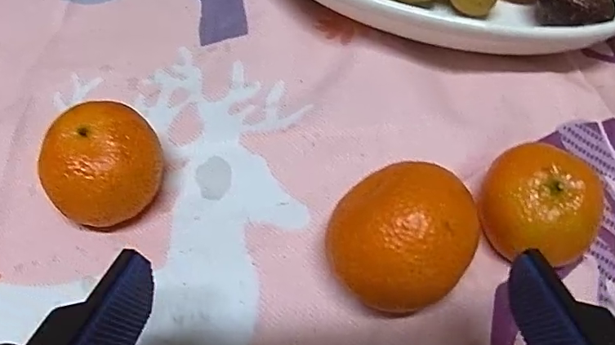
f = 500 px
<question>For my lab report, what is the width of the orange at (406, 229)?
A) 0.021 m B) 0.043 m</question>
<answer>B)</answer>
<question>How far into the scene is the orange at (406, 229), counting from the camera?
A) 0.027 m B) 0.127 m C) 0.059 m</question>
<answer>B)</answer>
